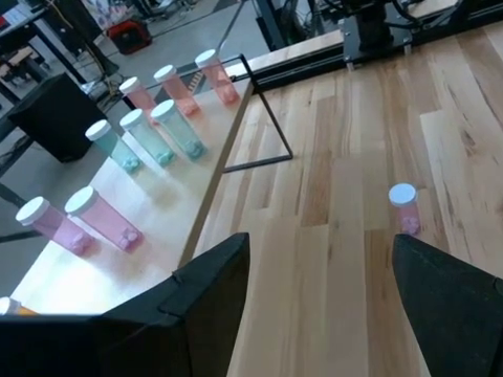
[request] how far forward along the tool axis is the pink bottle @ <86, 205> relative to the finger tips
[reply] Looks like 0.156 m.
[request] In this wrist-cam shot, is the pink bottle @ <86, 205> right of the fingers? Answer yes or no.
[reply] no
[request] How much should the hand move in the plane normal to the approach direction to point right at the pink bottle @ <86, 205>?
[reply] You'd move 0.182 m to the left and 0.049 m down.
